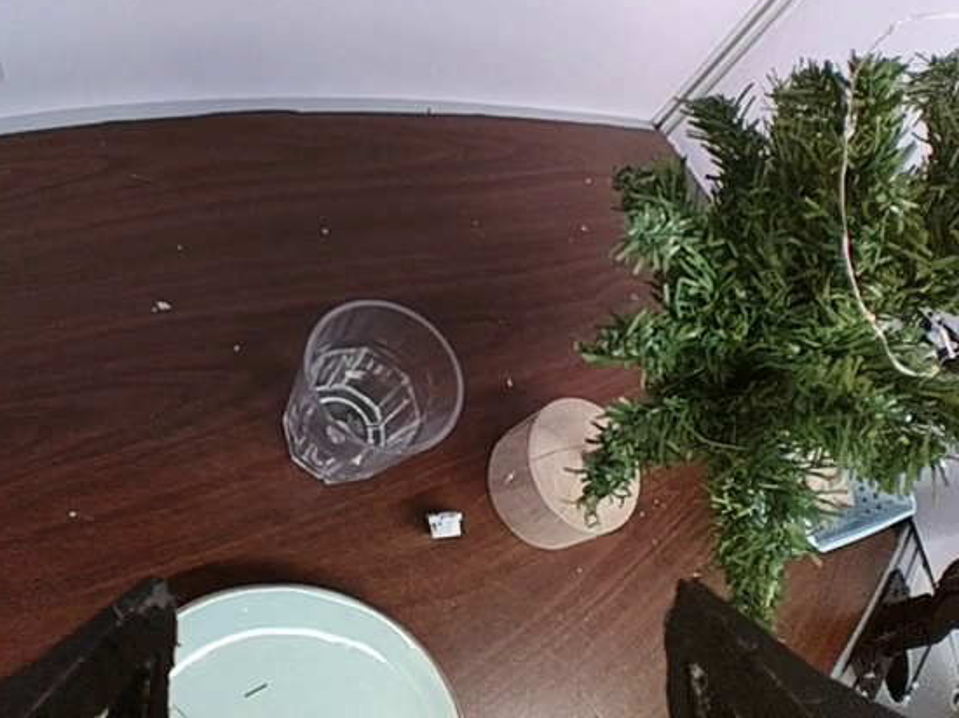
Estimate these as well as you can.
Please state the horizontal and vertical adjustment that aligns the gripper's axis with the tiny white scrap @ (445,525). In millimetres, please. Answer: It's 14 mm to the right and 158 mm down.
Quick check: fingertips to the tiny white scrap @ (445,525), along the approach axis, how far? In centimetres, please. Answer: 18.6 cm from the fingertips.
